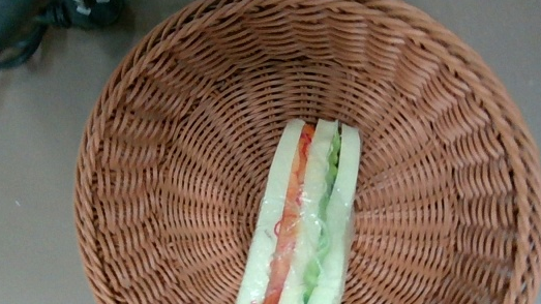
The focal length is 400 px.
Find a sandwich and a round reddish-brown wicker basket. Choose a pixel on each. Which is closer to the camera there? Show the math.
Sandwich: at (297, 250), depth ~ 20.3 cm
Round reddish-brown wicker basket: at (168, 147), depth ~ 30.0 cm
Depths: 20.3 < 30.0
Closer: sandwich
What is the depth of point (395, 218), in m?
0.270
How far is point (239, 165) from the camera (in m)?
0.288
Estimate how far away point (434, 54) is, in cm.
21.7
